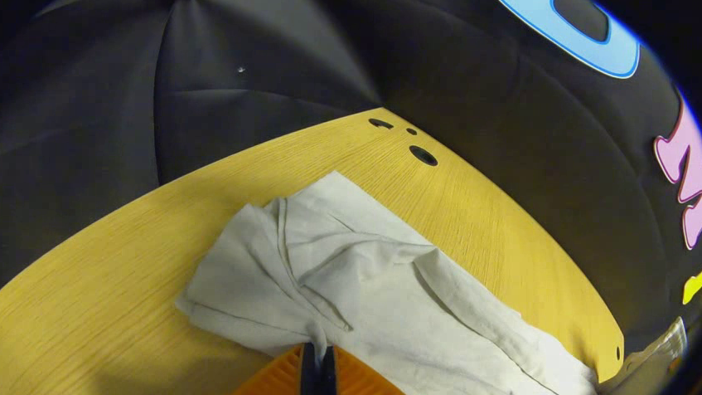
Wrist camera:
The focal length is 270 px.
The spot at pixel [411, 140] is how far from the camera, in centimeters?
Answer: approx. 48.4 centimeters
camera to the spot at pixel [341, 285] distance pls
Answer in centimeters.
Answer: approx. 16.4 centimeters
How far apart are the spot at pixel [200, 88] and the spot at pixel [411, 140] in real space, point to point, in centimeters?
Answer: approx. 41.2 centimeters
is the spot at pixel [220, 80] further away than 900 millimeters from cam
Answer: no
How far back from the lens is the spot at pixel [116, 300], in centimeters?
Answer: approx. 9.7 centimeters
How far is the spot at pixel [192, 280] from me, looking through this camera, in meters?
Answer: approx. 0.128 meters
